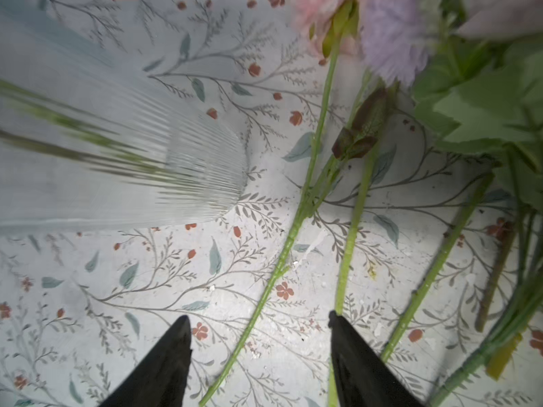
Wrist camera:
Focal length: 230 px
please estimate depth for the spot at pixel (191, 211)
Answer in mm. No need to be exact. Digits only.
159
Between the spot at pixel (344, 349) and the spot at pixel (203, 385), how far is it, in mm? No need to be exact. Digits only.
190
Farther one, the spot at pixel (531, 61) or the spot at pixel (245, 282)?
spot at pixel (245, 282)
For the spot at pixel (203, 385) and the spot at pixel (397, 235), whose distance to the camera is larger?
spot at pixel (203, 385)
